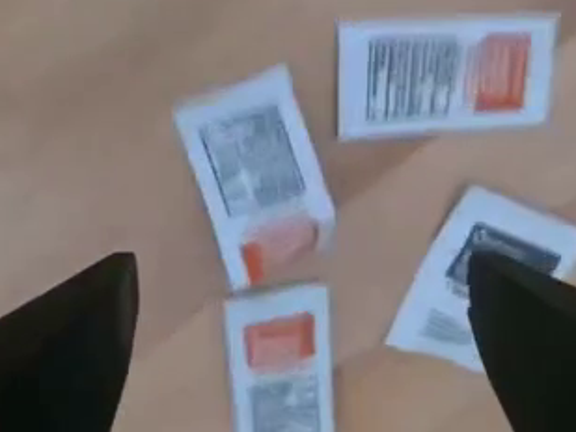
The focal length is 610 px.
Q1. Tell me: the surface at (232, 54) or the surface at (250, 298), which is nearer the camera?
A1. Pretty sure it's the surface at (232, 54).

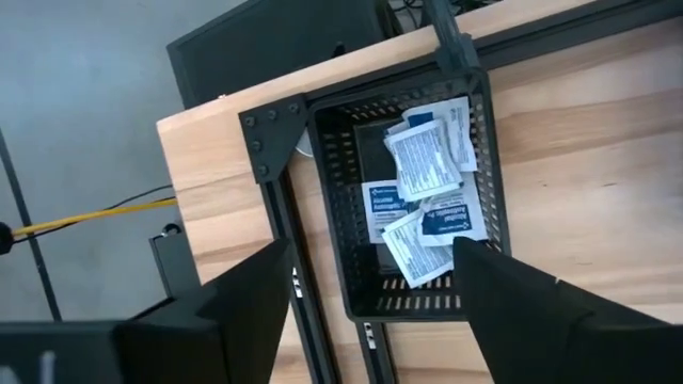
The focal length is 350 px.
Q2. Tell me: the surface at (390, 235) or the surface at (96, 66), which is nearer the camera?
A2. Pretty sure it's the surface at (390, 235).

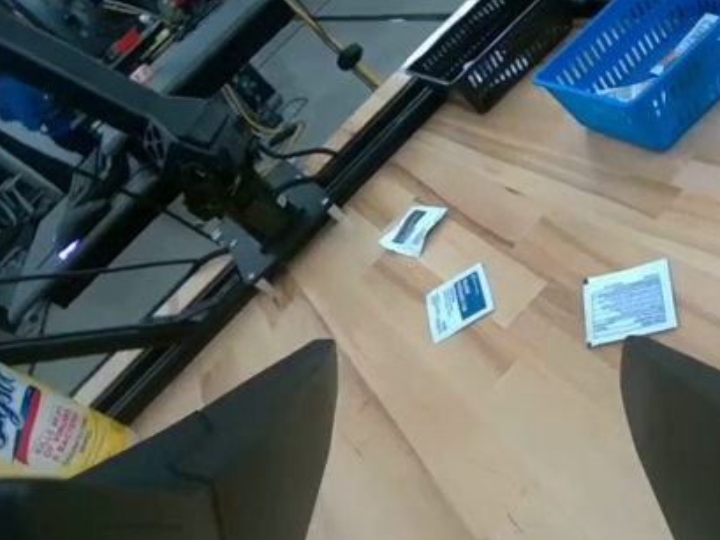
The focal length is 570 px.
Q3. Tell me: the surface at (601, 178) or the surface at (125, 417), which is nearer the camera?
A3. Pretty sure it's the surface at (601, 178).

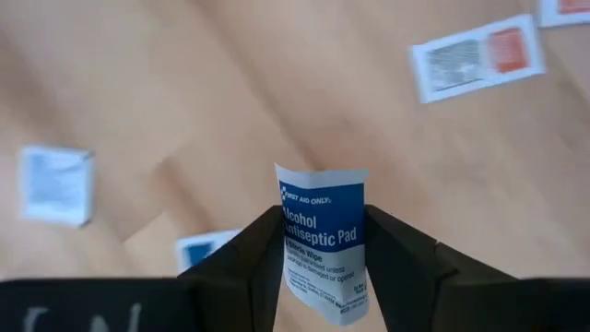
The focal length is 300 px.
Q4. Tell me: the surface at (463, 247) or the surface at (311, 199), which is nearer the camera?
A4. Pretty sure it's the surface at (311, 199).

